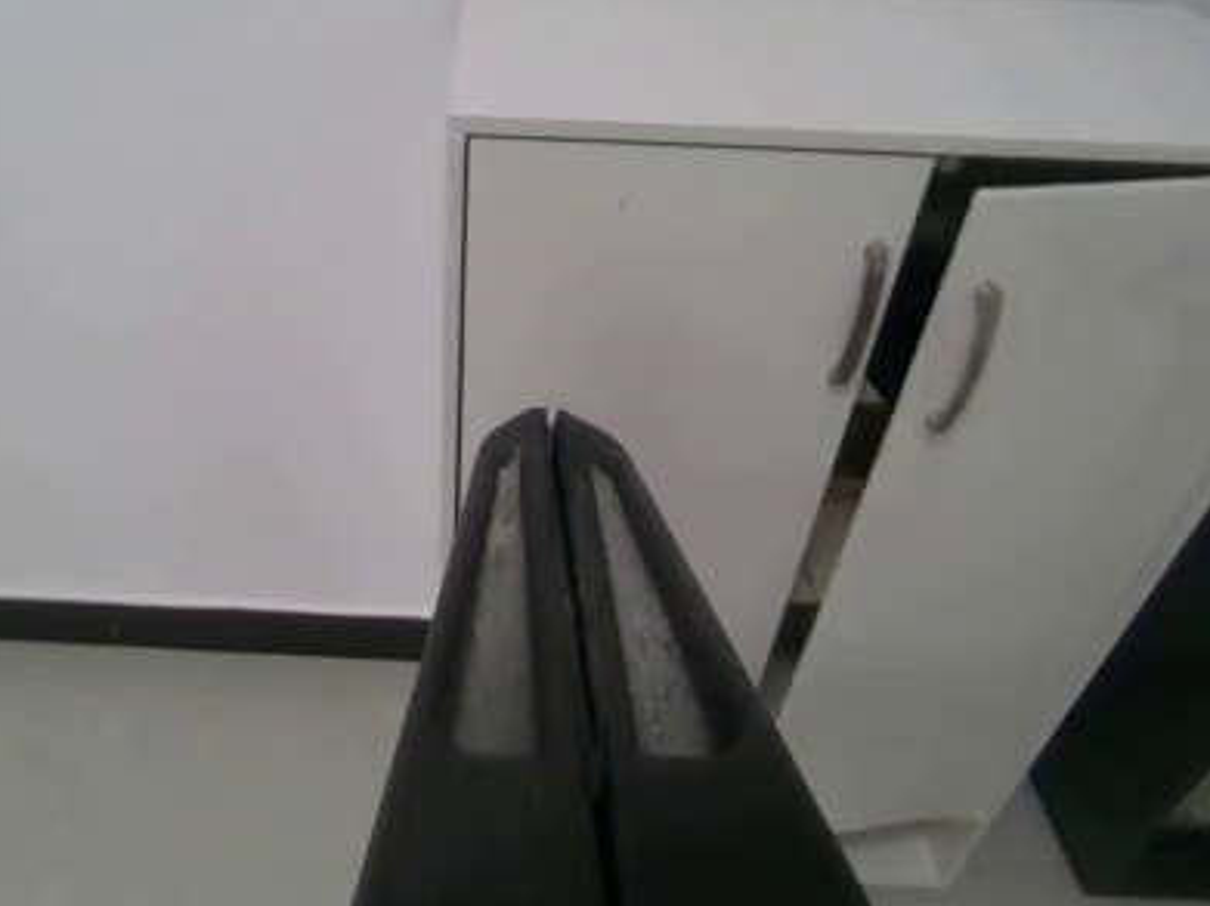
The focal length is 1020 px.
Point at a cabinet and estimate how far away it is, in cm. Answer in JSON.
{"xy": [874, 60], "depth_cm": 55.3}
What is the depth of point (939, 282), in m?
0.56
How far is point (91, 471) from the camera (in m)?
0.97
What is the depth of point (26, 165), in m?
0.77
